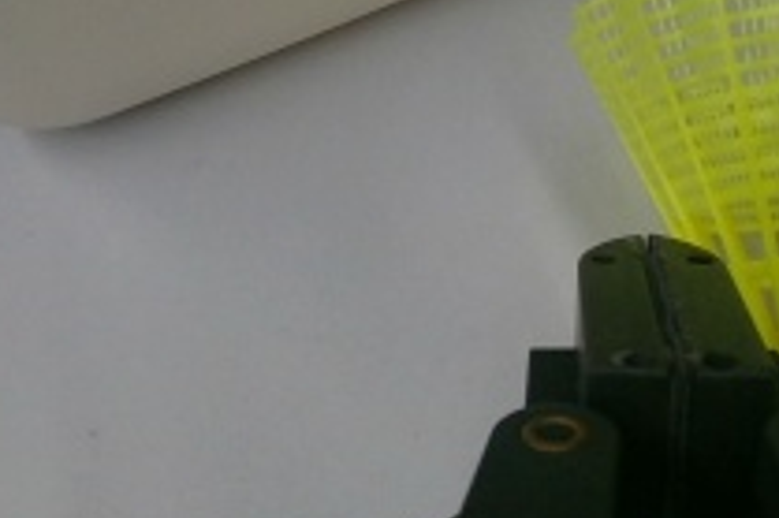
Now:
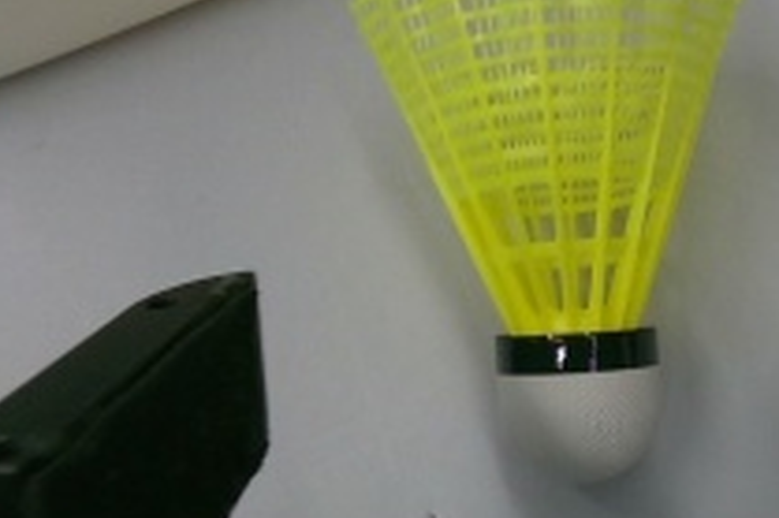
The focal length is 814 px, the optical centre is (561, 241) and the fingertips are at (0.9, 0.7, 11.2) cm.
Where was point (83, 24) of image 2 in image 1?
[252, 40]
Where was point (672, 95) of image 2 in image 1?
out of view
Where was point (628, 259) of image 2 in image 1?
out of view
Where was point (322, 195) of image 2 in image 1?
[504, 216]
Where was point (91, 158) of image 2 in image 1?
[255, 177]
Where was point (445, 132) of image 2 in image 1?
[688, 140]
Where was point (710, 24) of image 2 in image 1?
out of view
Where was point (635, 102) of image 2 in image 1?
out of view
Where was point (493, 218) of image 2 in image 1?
[731, 231]
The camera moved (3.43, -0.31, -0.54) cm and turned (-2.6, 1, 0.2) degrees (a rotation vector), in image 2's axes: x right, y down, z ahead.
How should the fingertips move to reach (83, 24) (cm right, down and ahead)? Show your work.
Match in image 1: (252, 40)
Lens distortion: small
Corrected for the turn = (252, 40) rotated by (2.6, -1, -0.2) degrees = (231, 0)
Disparity in x = 231 − 83 = 148 px
Pixels from centre = 231 − 561 = -330 px
Depth = (focal length × move right − pixels from centre × move ahead) ÷ disparity = (814 × 3.43 − (-330) × (-0.54)) ÷ 148 = (2792.02 − 178.2) ÷ 148 = 2613.82 ÷ 148 = 17.7 cm
Right of the camera = (x − centre x) × depth ÷ focal length = (83 − 561) × 17.7 ÷ 814 = -10.4 cm
Down from the camera = (y − centre y) × depth ÷ focal length = (24 − 241) × 17.7 ÷ 814 = -4.7 cm
From the fingertips = (right, down, depth) − fingertips = (-10.4, -4.7, 17.7) − (0.9, 0.7, 11.2) = (-11.3, -5.4, 6.5) cm
Between the fingers? no
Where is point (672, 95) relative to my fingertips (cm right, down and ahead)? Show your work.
Match in image 1: out of view, so can't triangulate
Depth by eye ≈ 12.1 cm
Right of the camera = (x − centre x) × depth ÷ focal length = (672 − 561) × 12.1 ÷ 814 = 1.6 cm
Down from the camera = (y − centre y) × depth ÷ focal length = (95 − 241) × 12.1 ÷ 814 = -2.2 cm
From the fingertips = (right, down, depth) − fingertips = (1.6, -2.2, 12.1) − (0.9, 0.7, 11.2) = (0.7, -2.9, 0.9) cm
Between the fingers? no
